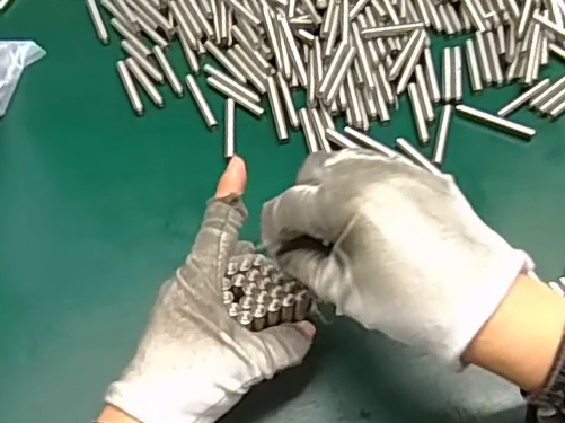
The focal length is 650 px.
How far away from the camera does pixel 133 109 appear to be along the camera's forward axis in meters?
0.50

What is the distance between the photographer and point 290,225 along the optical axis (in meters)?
0.30

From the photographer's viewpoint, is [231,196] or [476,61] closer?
[231,196]

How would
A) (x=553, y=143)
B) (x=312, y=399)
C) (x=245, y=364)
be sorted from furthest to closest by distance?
(x=553, y=143) > (x=312, y=399) > (x=245, y=364)

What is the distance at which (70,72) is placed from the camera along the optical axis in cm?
52.8

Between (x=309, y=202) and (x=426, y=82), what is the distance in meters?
0.26

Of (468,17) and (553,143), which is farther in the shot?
(468,17)

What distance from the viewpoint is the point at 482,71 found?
511mm

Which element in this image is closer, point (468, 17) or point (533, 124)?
point (533, 124)

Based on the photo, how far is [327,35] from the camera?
504mm

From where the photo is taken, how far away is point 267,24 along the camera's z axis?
0.52 meters

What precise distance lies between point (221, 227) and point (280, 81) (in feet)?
0.65

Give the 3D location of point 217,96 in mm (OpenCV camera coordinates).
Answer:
(-50, -90, 501)

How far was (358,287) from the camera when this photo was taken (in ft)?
0.92

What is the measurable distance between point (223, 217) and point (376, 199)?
10.1 centimetres

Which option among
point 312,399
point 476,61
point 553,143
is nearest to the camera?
point 312,399

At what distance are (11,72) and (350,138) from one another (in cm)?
27.7

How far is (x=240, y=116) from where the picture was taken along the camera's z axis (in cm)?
49.0

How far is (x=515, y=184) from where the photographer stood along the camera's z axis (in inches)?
17.83

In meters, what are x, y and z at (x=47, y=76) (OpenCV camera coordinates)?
(-0.191, -0.112, 0.529)

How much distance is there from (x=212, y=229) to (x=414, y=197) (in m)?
0.12

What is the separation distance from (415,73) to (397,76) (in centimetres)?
1.6

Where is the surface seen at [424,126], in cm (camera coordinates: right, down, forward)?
(10.6, -6.4, 47.7)
